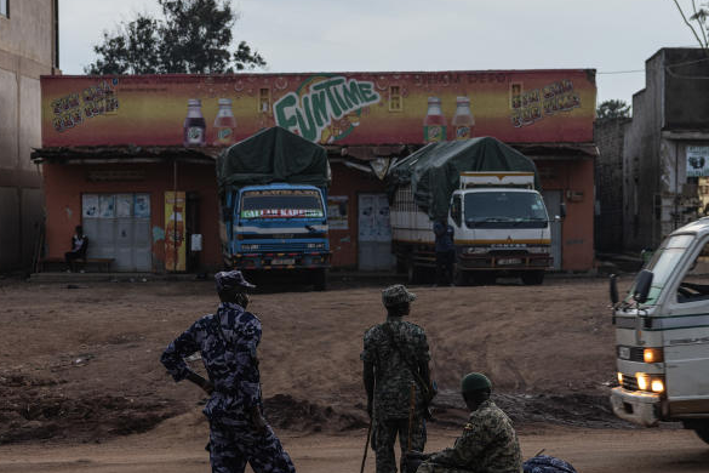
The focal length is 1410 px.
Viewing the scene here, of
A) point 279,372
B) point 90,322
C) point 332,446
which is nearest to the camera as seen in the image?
point 332,446

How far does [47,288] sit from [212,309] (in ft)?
29.7

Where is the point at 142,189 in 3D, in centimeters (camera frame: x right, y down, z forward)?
(-598, -131, 3965)

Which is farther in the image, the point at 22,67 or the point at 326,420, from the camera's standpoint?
the point at 22,67

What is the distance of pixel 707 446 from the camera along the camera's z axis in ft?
47.0

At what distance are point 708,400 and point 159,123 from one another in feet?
95.2

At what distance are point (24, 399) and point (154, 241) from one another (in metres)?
21.2

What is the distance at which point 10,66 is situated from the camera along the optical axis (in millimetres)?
40633

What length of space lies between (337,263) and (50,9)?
44.6 ft

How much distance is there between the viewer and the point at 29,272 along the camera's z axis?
4042 cm

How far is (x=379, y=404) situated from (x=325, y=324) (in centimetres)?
1319

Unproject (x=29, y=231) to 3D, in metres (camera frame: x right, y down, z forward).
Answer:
(-9.86, -0.17, 42.46)

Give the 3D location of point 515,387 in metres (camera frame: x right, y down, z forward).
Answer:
(2.16, 2.02, 18.84)

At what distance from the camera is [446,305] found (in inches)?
1005

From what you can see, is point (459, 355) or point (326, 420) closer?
point (326, 420)

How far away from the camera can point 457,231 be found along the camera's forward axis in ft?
106

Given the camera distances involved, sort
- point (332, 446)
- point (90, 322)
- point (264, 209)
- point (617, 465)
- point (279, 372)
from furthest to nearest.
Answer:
point (264, 209) > point (90, 322) > point (279, 372) > point (332, 446) > point (617, 465)

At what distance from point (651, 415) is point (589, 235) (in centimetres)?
2795

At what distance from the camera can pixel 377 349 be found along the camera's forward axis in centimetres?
1022

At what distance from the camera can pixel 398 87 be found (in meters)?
40.1

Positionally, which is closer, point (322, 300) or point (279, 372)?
point (279, 372)

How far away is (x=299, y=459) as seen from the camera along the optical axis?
47.7ft

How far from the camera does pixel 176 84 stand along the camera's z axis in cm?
3973
